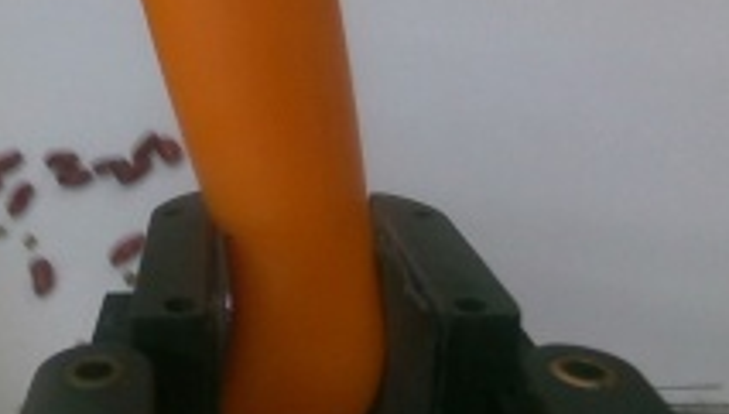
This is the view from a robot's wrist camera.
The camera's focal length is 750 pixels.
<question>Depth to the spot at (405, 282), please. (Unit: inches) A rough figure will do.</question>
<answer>Looks like 3 in.</answer>
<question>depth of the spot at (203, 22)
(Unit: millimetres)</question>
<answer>The camera is 74 mm from the spot at (203, 22).</answer>
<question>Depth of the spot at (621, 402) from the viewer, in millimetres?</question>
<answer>69 mm.</answer>
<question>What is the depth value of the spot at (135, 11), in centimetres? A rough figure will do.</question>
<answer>Looks like 38 cm.</answer>
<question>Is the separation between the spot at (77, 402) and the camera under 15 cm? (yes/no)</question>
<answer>yes</answer>
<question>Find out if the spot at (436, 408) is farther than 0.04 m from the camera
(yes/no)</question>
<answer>yes</answer>
